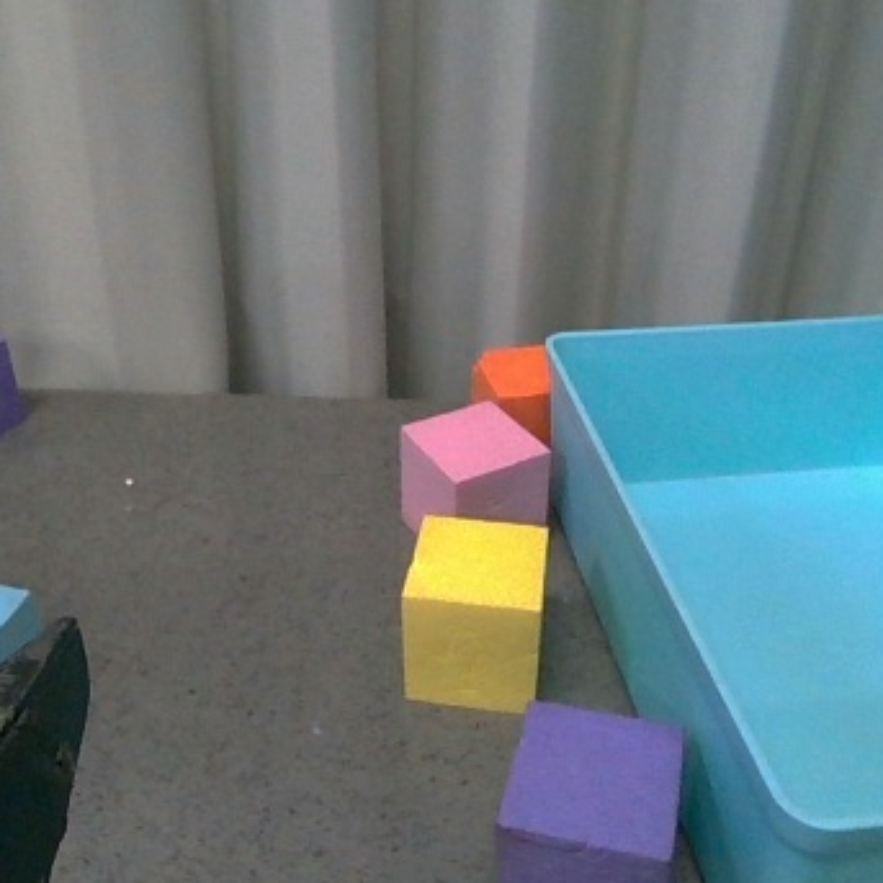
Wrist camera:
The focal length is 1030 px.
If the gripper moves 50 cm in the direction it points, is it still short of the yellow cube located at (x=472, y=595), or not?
no
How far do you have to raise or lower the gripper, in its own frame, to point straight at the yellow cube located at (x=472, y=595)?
20.8 cm down
